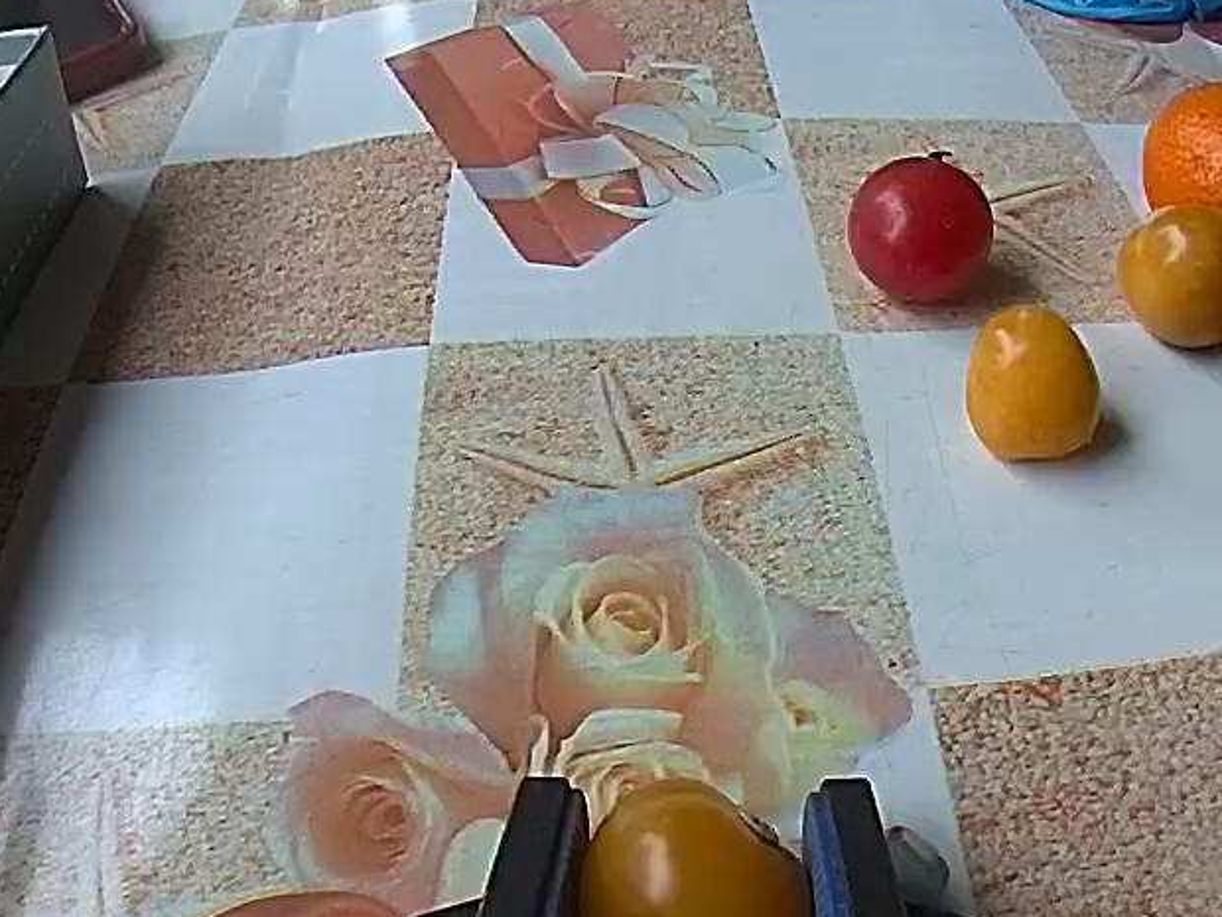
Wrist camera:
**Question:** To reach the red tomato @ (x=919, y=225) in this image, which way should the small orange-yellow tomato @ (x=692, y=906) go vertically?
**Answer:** up

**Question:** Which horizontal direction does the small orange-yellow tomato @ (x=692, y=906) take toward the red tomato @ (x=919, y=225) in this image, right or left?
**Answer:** right

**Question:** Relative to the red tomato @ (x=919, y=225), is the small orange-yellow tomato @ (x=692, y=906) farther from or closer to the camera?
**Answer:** closer

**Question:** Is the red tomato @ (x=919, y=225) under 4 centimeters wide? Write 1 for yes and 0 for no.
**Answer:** 1

